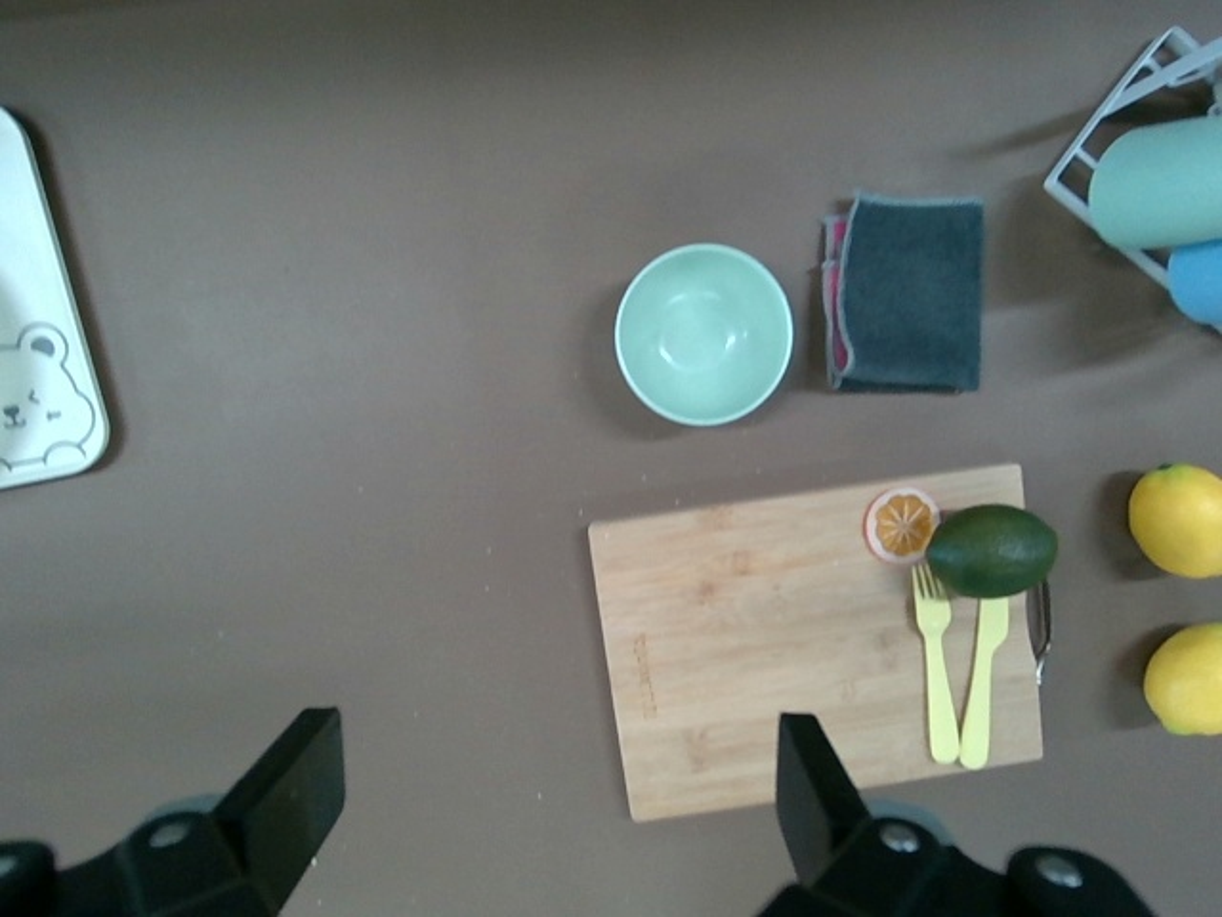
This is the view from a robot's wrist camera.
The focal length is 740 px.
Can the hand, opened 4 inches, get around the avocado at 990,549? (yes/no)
Yes
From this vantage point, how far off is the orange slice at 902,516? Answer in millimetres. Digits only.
551
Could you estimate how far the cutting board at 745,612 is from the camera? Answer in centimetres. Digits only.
56.0
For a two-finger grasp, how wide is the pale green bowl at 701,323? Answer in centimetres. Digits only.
12.0
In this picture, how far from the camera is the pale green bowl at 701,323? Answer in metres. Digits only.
0.535
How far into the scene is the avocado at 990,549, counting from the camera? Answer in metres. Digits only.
0.501
